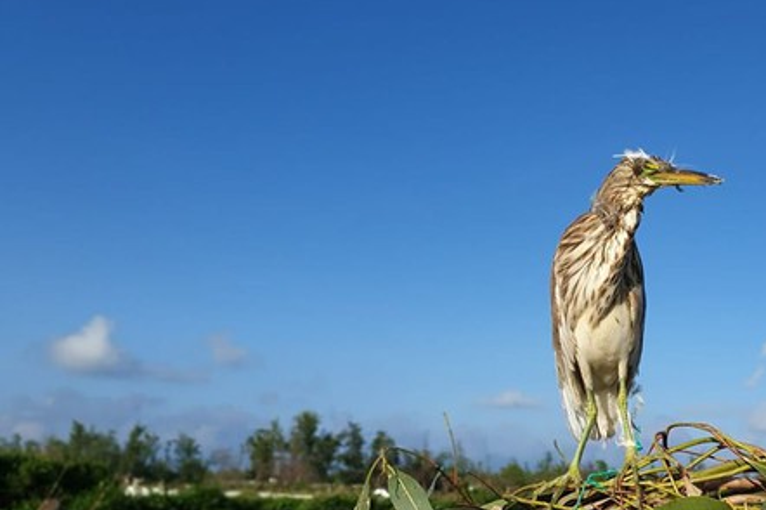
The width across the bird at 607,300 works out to 9 centimetres.
